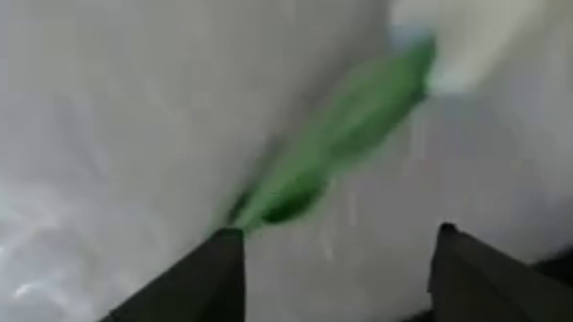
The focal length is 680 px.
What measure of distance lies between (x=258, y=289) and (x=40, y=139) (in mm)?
86

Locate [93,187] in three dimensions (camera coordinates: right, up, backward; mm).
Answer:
(-62, -8, -216)

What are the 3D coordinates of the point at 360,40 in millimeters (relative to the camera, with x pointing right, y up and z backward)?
(21, 34, -187)

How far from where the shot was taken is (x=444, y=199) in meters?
0.21

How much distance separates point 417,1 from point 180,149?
85mm

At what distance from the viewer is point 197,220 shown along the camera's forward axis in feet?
0.72

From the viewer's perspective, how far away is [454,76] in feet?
0.55

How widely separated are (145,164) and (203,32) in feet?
0.16

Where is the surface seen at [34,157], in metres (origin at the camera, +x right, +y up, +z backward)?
(-0.078, 0.001, -0.208)

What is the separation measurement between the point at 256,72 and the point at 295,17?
2.0 centimetres

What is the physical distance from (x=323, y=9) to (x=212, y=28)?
31mm

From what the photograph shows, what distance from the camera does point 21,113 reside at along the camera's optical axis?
0.20 metres

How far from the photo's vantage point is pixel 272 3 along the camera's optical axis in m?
0.18

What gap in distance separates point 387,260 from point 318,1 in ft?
0.29

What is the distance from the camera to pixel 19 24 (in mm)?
182

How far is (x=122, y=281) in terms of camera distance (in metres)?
0.23

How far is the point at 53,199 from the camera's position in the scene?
0.22m

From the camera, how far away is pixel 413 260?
0.749 feet
